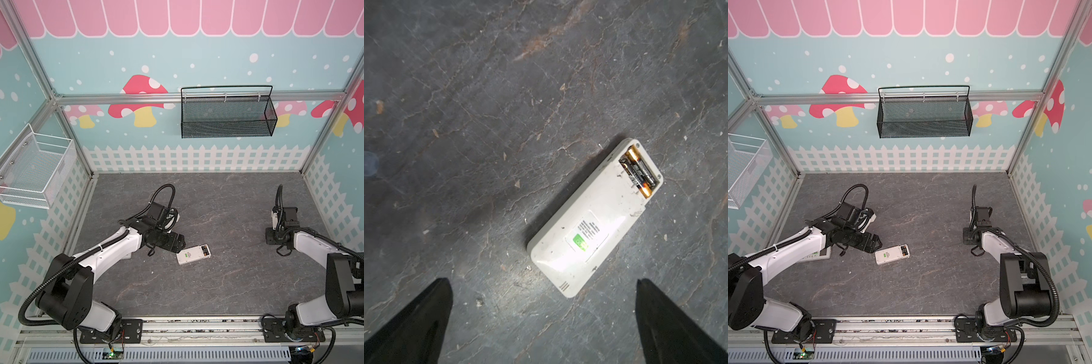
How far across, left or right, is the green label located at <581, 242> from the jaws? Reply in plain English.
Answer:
The horizontal offset in the image from the tool tip to the green label located at <581, 242> is 34 millimetres right.
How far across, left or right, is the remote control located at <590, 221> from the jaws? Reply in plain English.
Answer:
The horizontal offset in the image from the tool tip to the remote control located at <590, 221> is 43 millimetres right.
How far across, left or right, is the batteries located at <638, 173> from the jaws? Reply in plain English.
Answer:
The horizontal offset in the image from the tool tip to the batteries located at <638, 173> is 92 millimetres right.
